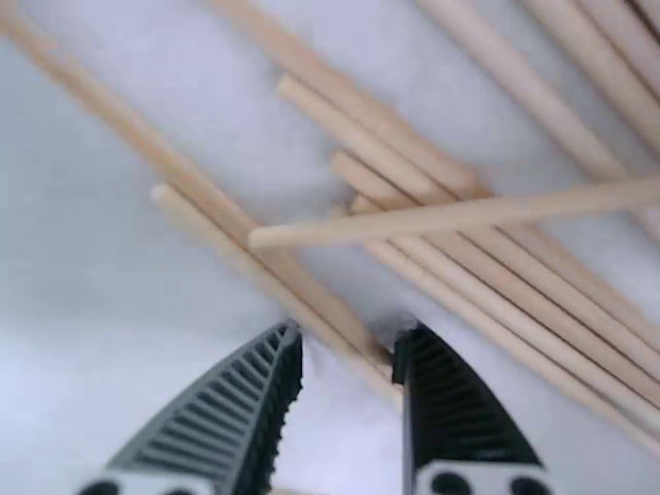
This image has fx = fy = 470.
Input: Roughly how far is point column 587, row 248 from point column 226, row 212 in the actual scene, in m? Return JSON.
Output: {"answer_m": 0.088}
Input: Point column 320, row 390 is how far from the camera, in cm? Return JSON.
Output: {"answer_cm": 14.5}
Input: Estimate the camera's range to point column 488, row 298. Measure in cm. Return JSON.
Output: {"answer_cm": 11.9}
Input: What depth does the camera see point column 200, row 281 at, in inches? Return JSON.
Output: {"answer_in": 4.9}
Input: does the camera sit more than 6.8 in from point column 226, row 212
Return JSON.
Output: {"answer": false}
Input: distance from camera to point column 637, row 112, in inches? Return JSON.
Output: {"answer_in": 3.7}
